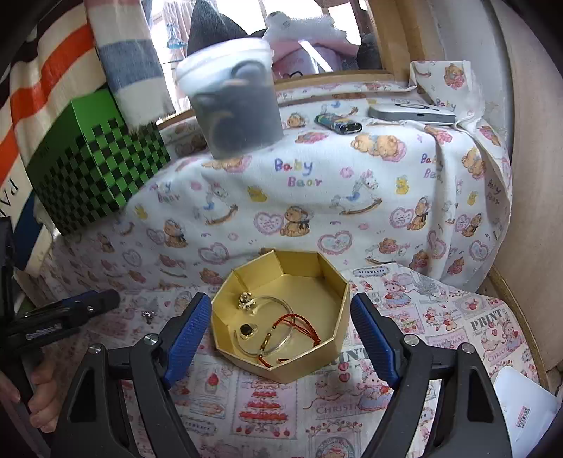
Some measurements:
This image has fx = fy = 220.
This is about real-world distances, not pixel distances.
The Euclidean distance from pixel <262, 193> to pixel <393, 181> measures 12 centimetres.
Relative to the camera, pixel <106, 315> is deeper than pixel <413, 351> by 18 centimetres.
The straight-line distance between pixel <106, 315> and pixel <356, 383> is 36 centimetres.
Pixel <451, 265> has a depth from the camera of 24 centimetres.
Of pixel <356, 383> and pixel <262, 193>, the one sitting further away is pixel <262, 193>.
